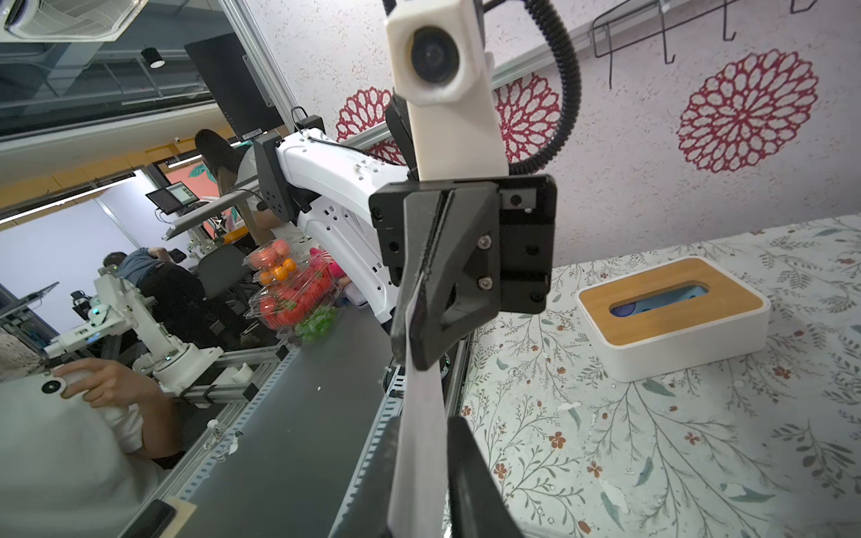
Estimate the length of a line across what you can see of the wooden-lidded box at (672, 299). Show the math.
True span ≈ 14.1 cm
Edges: (664, 263), (689, 367)
Span in pixels = √((689 − 664)² + (367 − 263)²) = 107 px
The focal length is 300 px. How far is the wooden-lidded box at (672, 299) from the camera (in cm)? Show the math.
Distance from the camera = focal length × true span / span in pixels = 300 × 14.1 / 107 = 39.5 cm
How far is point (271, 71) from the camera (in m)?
0.651
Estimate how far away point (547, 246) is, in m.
0.148
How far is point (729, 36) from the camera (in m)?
0.450
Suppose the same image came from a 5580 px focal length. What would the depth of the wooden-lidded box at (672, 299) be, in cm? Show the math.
Distance from the camera = focal length × true span / span in pixels = 5580 × 14.1 / 107 = 735.3 cm
